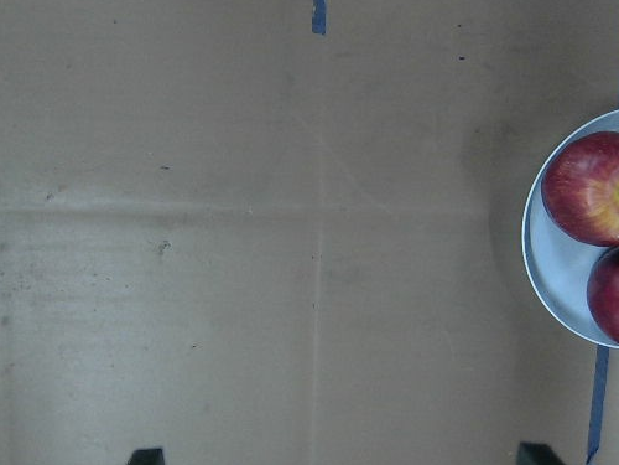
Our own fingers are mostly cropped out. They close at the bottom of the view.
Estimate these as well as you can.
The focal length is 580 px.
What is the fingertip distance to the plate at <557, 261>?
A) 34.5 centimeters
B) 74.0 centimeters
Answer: A
